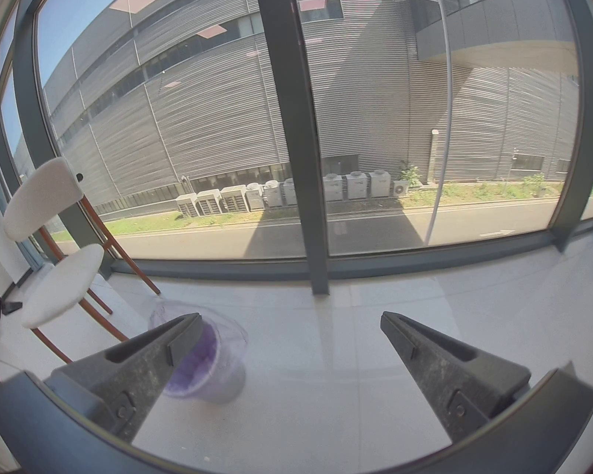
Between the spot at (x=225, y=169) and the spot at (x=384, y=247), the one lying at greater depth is the spot at (x=384, y=247).
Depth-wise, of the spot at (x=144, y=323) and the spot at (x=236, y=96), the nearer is the spot at (x=236, y=96).
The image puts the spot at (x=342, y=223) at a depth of seventy-one centimetres.
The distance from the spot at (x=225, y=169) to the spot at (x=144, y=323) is seventy-nine centimetres.
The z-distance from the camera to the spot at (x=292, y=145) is forty centimetres.
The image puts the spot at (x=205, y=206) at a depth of seventy-three centimetres.
